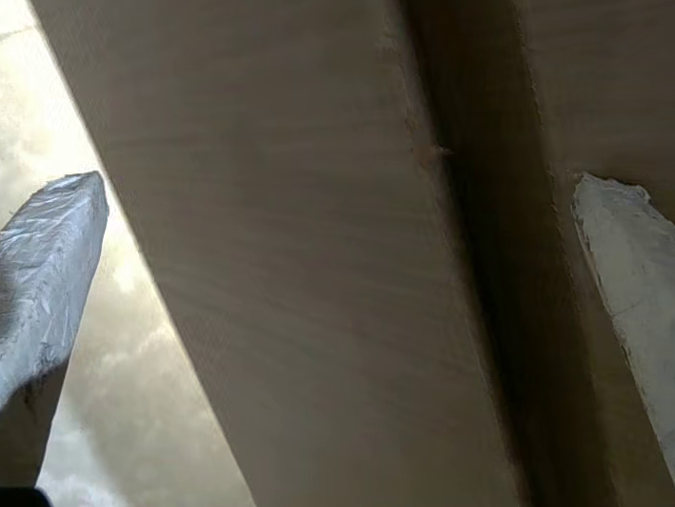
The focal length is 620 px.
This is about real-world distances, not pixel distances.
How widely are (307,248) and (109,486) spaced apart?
17.78 inches

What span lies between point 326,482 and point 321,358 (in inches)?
3.34

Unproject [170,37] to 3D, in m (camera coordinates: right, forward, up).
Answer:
(-0.055, 0.195, 0.071)

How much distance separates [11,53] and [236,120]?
0.373 meters

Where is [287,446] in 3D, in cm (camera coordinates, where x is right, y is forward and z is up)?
(-2.4, 29.1, -9.1)

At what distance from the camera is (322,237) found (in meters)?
0.194

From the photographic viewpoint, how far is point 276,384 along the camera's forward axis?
26.5 centimetres

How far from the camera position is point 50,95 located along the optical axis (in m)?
0.486

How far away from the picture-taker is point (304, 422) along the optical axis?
0.267 metres

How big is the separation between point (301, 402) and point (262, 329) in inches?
1.44

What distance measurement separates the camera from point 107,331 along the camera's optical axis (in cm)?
53.7

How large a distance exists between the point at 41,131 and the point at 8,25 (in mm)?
86

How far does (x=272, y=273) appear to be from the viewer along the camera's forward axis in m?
0.223

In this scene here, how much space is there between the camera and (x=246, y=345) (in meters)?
0.267

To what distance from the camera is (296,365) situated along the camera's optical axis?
0.245m

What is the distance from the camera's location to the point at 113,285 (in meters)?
0.539

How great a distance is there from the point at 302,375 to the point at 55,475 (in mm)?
383

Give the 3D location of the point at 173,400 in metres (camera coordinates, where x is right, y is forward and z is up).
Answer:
(-0.158, 0.584, -0.142)
